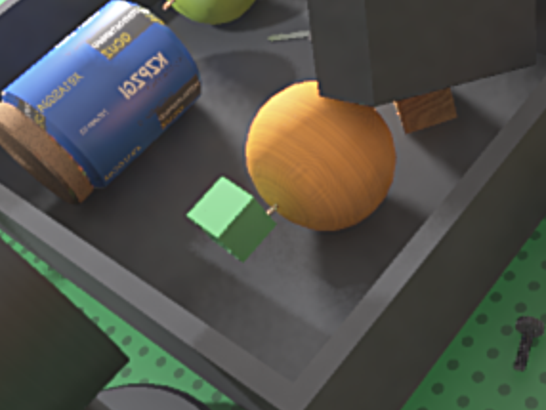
3D distance between pixel 506,20 and pixel 377,170 (cm) = 10.6
additional distance pixel 401,189 beyond the cube located at 231,220 (cm) = 6.4
additional distance pixel 478,121 beyond pixel 377,170 (cm) = 6.4
sensor-to-pixel 4,52 distance (cm) = 60.6
depth at pixel 371,220 (cm) = 46.0
pixel 518,42 depth estimate (cm) = 42.0
measured depth of pixel 506,20 (cm) = 41.2
